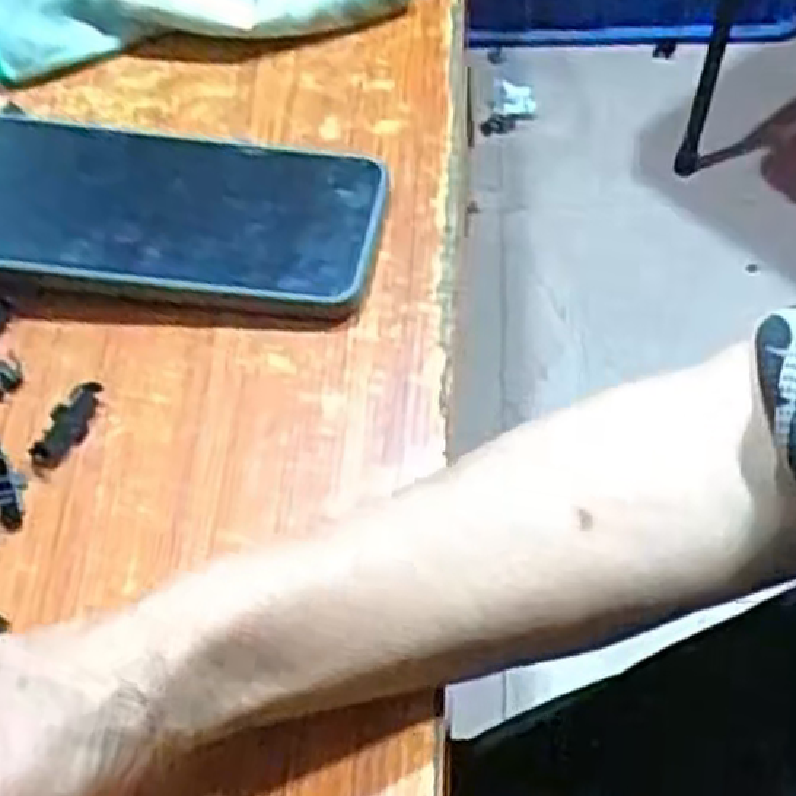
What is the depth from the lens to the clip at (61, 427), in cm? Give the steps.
Opposite edges: (94, 381), (38, 472)
True size across the view ~ 3.7 cm
Size in the image = sqrt((94 - 38)**2 + (472 - 381)**2) = 107 px
Focal length ~ 1140 px
Distance = focal length * true size / size in the image = 1140 * 3.7 / 107 = 39.4 cm
